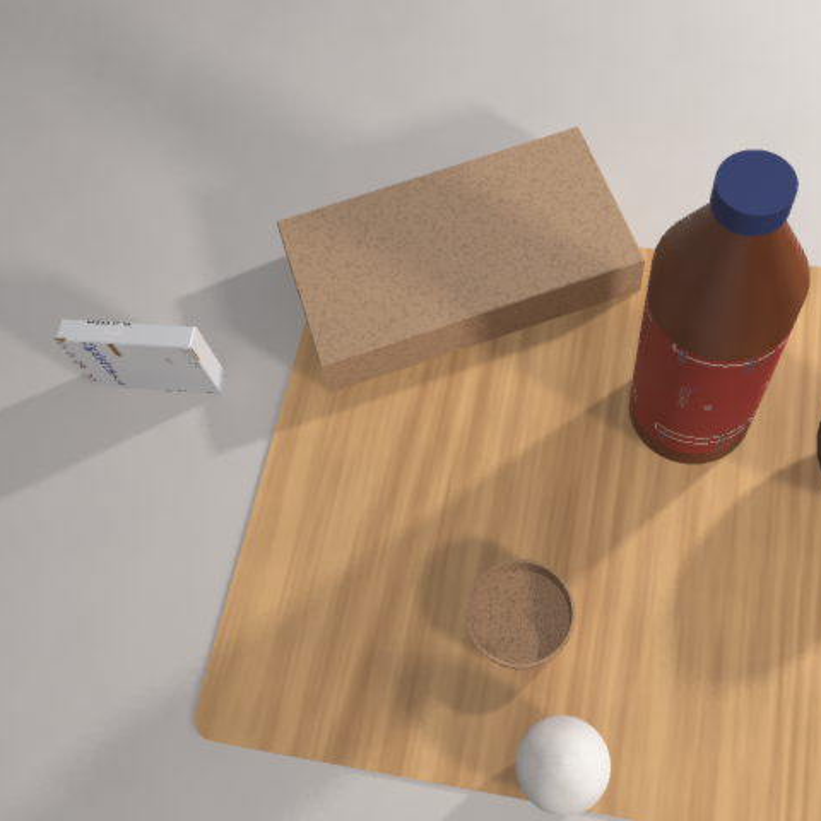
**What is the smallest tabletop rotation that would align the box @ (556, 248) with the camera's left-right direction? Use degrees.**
17 degrees

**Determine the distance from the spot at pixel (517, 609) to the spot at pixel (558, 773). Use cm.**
9 centimeters

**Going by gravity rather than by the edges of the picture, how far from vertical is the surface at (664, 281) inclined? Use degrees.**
26 degrees

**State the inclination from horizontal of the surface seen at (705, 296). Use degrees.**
63 degrees

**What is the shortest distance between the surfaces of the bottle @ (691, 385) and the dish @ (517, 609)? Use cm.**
9 centimeters

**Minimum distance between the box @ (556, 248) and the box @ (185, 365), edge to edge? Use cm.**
5 centimeters

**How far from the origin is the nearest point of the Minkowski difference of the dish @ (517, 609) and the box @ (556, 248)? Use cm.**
13 centimeters

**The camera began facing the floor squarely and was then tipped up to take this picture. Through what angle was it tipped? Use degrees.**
26 degrees

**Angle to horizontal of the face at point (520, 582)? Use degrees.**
0 degrees

